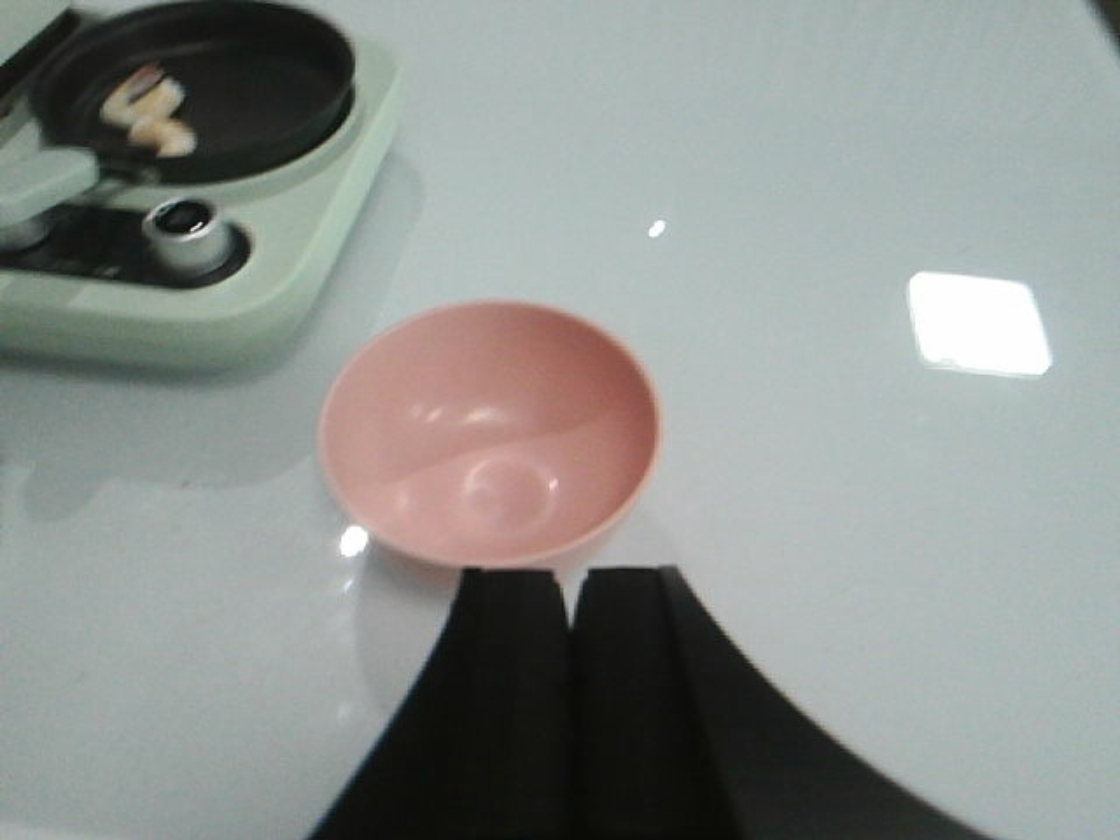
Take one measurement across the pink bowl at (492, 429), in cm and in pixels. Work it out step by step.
True size ≈ 13.3 cm
Edge pixels: (321, 434), (658, 434)
Size in pixels = 658 − 321 = 337 px
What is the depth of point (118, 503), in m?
0.376
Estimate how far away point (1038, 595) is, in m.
0.362
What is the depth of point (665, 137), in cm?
59.5
